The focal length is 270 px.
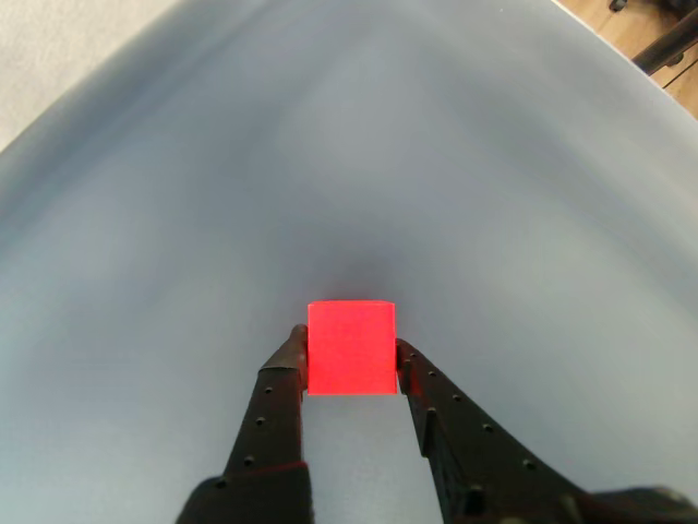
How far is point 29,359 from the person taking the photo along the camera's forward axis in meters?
0.14

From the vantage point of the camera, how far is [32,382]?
0.14 metres

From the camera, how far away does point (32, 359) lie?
0.14 metres

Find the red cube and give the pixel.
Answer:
[351, 346]
